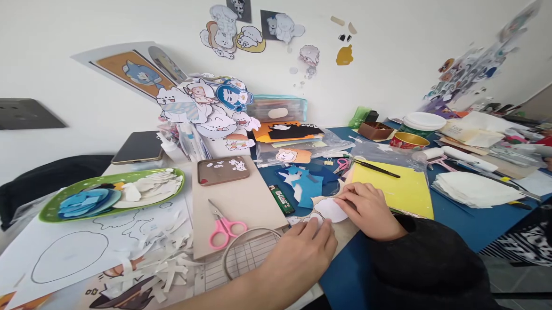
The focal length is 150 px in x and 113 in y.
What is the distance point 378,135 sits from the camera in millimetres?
562

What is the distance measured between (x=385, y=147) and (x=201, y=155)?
1.797 feet

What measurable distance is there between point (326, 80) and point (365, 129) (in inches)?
11.67

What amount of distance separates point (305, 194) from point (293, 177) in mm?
59

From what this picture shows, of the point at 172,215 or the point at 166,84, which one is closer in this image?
the point at 172,215

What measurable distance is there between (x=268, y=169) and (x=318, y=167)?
13.5 centimetres

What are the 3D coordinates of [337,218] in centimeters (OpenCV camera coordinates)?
(11.2, 15.4, 25.7)

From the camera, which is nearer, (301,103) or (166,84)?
(166,84)

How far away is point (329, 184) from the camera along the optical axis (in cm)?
33.7

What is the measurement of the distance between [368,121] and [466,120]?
1.088 feet

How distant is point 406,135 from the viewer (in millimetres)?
511

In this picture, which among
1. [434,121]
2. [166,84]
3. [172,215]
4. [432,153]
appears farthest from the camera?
[434,121]

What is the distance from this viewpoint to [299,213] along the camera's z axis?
270 millimetres

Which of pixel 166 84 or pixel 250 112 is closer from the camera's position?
pixel 166 84

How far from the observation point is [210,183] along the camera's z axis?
0.322 metres

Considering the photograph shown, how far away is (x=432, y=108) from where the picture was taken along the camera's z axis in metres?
0.845

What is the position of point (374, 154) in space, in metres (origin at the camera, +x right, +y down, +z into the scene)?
(0.319, -0.004, 0.445)

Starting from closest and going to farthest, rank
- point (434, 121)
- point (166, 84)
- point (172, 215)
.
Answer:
point (172, 215), point (166, 84), point (434, 121)

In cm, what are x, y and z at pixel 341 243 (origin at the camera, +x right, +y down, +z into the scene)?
(10.6, 19.1, 22.4)

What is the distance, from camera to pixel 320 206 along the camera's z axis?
0.882 ft

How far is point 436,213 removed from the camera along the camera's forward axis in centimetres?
28.5

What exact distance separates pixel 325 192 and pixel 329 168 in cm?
10.3

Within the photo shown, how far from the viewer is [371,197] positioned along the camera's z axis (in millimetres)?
231
